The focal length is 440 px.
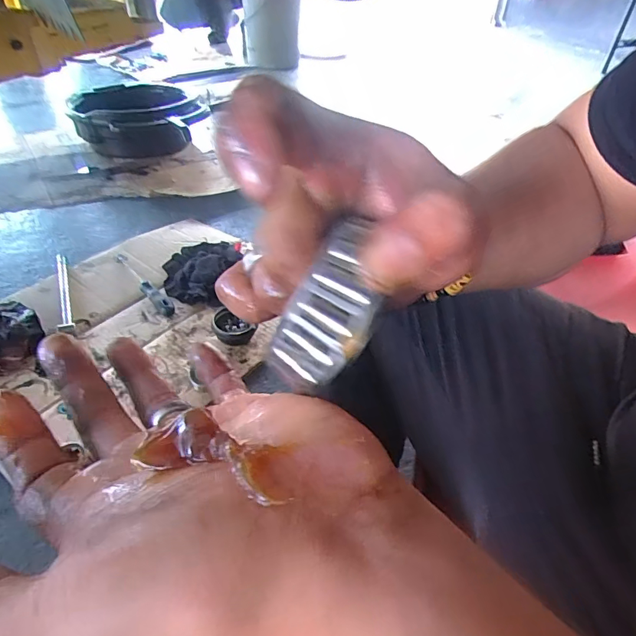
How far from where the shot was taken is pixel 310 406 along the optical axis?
0.473ft

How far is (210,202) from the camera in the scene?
1046mm

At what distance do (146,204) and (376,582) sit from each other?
111.2cm

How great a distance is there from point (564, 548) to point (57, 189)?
126.2cm

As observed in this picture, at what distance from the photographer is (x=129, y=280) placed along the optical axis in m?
0.833

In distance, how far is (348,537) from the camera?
108 millimetres

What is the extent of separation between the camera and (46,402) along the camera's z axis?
2.055 feet

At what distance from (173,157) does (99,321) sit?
71.0 centimetres

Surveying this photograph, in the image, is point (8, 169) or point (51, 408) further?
point (8, 169)

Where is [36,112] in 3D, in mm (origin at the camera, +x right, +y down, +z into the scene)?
(-1074, -784, 1687)

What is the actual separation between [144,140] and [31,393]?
0.842 metres

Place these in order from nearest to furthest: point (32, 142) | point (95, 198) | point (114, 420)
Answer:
point (114, 420)
point (95, 198)
point (32, 142)

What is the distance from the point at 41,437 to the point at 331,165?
0.153 meters

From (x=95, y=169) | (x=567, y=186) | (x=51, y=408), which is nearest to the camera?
(x=567, y=186)

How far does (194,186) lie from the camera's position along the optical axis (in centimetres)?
117.7

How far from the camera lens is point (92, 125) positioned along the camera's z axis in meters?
1.233

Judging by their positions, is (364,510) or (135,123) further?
(135,123)

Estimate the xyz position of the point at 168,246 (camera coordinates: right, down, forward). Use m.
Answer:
(-0.312, -0.149, 0.920)

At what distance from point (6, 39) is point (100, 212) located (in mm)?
477

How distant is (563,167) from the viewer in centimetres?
30.2

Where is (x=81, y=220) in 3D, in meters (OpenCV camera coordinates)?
(-0.556, -0.229, 1.037)

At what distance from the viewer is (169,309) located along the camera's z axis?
0.756 meters

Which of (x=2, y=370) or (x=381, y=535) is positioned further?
(x=2, y=370)
